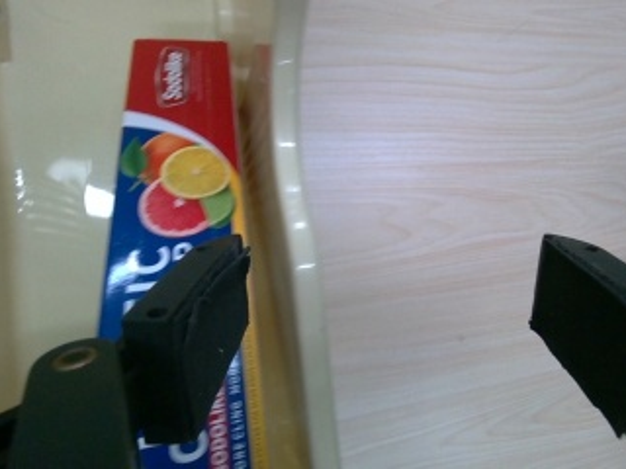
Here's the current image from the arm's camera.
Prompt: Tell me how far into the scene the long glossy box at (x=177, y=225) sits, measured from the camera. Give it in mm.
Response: 176 millimetres

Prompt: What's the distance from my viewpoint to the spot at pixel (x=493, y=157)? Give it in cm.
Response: 34.1 centimetres

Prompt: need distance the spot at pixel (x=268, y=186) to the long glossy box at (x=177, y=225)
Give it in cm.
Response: 4.0 centimetres

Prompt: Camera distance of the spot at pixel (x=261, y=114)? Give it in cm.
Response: 17.8 centimetres

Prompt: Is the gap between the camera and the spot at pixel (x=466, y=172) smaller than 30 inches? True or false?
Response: True

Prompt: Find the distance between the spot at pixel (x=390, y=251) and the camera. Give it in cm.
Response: 31.8 centimetres

